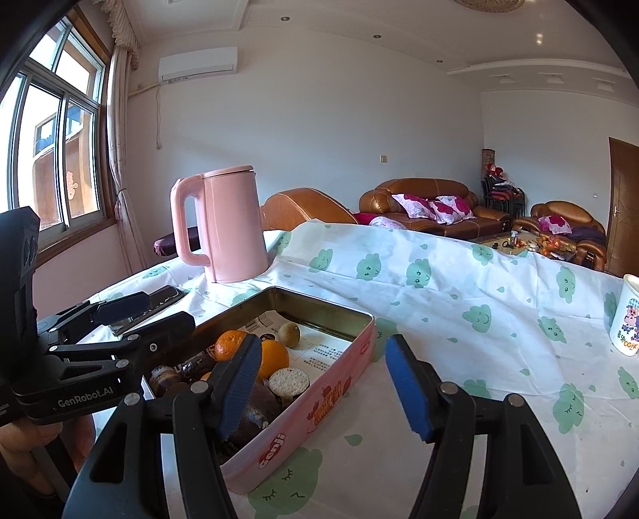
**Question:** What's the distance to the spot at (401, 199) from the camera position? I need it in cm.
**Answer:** 244.2 centimetres

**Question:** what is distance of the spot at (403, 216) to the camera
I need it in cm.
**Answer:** 231.0 centimetres

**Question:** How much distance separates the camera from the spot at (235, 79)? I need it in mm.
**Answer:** 1752 millimetres

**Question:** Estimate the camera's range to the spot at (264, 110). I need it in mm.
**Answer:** 2014 millimetres

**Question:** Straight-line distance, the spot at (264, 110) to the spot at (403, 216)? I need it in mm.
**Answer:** 1778 millimetres

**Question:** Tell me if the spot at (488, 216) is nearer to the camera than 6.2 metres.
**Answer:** yes

